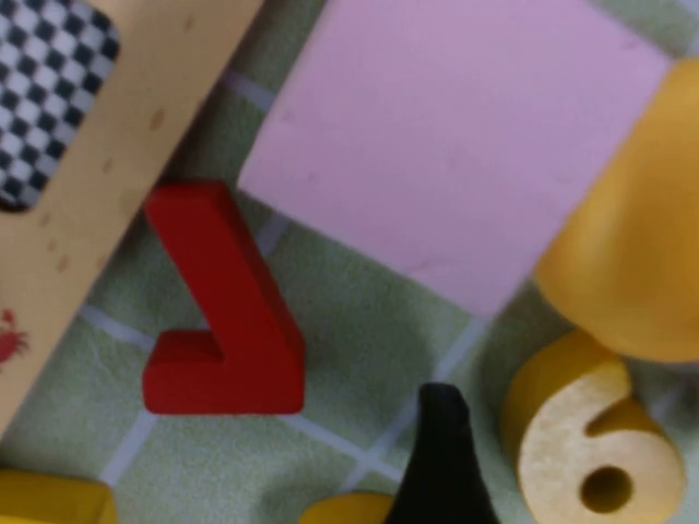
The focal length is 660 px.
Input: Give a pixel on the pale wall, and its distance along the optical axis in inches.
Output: Not found.
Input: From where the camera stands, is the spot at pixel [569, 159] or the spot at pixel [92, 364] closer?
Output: The spot at pixel [569, 159].
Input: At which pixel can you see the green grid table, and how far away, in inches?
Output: [360, 329], 5.1 inches
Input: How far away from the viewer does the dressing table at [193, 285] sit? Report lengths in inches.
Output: Dressing table not found.
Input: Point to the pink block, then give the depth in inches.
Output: [459, 143], 3.1 inches
